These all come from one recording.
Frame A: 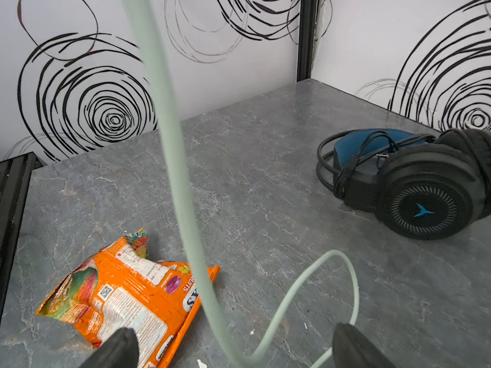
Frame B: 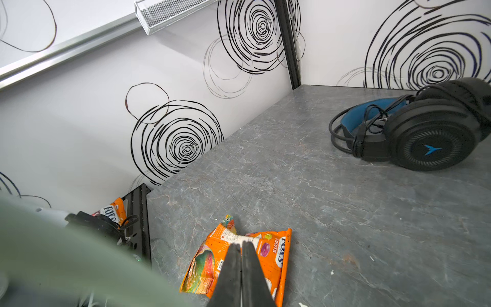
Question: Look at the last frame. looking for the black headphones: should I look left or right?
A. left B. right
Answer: B. right

